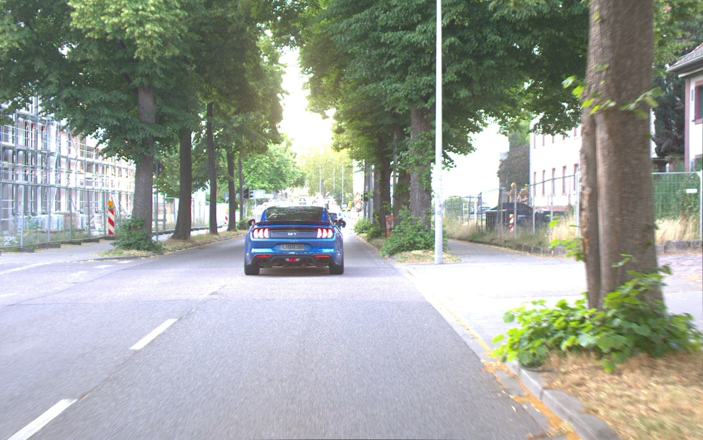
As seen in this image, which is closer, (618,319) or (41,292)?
(618,319)

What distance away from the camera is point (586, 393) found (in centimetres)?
883

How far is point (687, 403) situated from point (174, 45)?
1193 inches

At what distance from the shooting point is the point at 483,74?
32942 mm

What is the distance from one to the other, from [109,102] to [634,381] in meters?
30.8

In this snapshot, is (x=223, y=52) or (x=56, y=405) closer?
(x=56, y=405)

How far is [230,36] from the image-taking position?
156ft

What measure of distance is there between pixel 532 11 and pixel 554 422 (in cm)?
2417

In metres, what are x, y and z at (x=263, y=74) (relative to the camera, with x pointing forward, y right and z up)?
(53.70, -3.69, 5.97)

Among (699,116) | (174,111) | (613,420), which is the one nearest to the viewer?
(613,420)

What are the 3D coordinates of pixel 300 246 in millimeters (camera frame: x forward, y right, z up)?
(22938, -887, -567)

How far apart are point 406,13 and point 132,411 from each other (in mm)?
24998

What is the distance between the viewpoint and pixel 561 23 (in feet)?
106

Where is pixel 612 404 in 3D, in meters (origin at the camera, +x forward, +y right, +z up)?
(8.41, 1.76, -1.26)

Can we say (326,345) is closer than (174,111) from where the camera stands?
Yes

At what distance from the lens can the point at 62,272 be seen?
25.8 meters

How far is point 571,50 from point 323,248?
1696 cm

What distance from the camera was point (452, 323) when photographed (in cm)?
1492

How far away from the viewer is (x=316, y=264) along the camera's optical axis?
24.0 m

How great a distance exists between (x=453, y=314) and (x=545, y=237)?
22467 millimetres

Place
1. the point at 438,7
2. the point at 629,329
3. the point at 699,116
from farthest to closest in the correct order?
the point at 699,116 → the point at 438,7 → the point at 629,329

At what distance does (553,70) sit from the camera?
118 feet

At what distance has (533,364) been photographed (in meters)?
9.80
